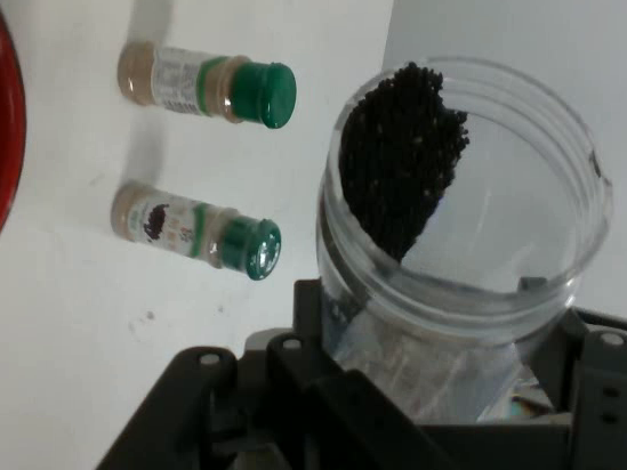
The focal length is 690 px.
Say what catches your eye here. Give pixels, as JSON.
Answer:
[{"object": "jar", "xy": [465, 256]}]

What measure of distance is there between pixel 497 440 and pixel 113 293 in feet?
1.216

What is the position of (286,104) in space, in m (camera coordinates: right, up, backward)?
(-0.015, 0.074, -0.390)

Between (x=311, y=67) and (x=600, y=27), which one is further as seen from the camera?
(x=600, y=27)

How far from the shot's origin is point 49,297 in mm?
399

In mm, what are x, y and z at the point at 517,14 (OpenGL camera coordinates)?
(236, 256, -806)

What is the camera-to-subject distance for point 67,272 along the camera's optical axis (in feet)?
1.334

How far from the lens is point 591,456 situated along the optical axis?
102 mm

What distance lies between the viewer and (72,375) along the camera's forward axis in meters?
0.430

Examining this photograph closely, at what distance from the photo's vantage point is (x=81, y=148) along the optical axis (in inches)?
15.56

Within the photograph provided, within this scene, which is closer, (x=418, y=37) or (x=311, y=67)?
(x=311, y=67)

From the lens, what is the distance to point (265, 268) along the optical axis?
1.349 feet

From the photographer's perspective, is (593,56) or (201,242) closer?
(201,242)

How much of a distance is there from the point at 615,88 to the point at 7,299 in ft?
2.221

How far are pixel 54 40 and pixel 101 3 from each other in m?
0.039

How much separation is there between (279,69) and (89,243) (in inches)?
6.17

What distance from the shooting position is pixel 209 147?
1.684 ft

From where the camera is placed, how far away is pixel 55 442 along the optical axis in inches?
16.86
